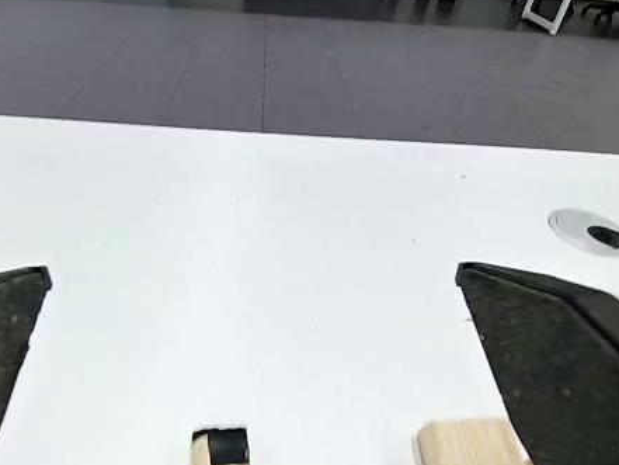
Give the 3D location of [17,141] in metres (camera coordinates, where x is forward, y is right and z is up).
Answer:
(0.398, -0.279, 0.087)

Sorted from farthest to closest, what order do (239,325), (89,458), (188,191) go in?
(188,191)
(239,325)
(89,458)

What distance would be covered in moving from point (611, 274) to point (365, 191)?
0.199m

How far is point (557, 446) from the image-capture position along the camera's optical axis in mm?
68

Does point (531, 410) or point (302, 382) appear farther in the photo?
point (302, 382)

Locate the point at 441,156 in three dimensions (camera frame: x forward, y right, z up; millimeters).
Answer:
(465, 138, 79)

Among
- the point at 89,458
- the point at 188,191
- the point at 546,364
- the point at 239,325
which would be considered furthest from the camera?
the point at 188,191

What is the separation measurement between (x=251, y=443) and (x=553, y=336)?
0.166 m

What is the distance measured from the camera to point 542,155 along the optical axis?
0.489 metres

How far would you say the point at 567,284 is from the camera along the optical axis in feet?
0.239

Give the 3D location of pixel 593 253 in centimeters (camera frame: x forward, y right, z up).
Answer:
(35.8, 22.7, -1.8)

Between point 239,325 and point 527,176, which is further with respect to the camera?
point 527,176

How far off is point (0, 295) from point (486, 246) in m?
0.336

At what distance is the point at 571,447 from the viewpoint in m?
0.065

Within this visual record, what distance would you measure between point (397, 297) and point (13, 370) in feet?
0.791

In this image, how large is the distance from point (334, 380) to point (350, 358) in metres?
0.018

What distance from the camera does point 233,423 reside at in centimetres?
20.2

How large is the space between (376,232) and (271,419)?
0.184 meters

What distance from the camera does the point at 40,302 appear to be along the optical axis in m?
0.093

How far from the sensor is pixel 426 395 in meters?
0.230

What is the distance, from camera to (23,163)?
370mm

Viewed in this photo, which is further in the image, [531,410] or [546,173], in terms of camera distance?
[546,173]

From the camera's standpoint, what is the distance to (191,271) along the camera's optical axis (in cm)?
28.6
